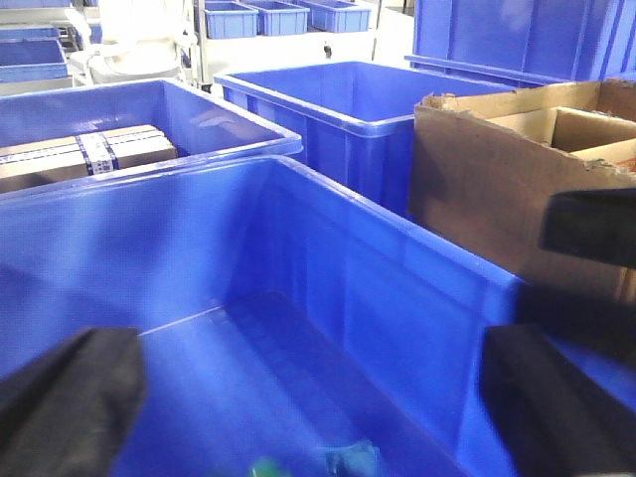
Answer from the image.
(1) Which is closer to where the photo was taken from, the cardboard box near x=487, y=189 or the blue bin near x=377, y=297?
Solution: That would be the blue bin.
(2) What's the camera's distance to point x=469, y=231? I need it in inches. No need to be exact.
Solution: 22 inches or so.
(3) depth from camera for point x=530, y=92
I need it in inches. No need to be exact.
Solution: Looks like 26 inches.
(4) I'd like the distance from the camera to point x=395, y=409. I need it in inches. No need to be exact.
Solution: Maybe 16 inches.
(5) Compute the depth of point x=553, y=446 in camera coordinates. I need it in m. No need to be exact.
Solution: I'd estimate 0.07 meters.
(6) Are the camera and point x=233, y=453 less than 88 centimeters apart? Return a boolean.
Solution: True
